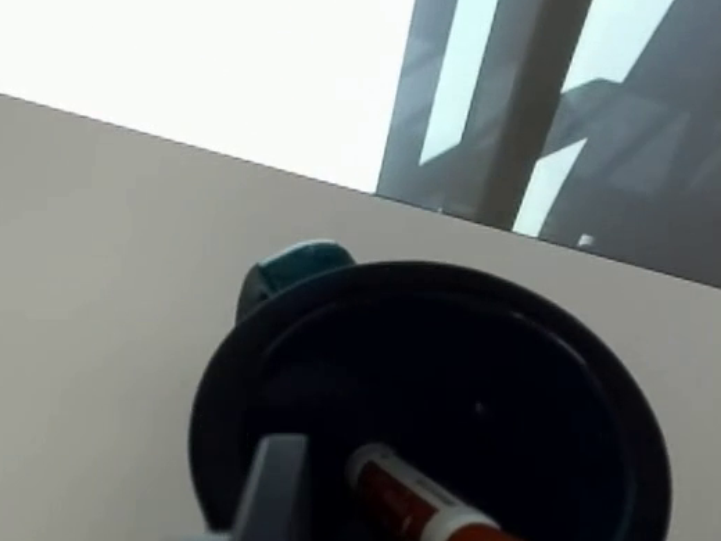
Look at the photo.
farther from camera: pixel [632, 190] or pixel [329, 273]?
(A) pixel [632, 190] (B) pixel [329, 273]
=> A
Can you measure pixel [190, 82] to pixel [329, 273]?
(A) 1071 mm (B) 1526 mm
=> A
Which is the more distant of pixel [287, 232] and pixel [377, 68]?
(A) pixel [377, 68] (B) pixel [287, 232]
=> A
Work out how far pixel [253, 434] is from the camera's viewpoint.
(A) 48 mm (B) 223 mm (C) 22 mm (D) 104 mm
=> B
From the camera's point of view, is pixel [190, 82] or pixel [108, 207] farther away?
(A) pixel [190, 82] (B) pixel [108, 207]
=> A
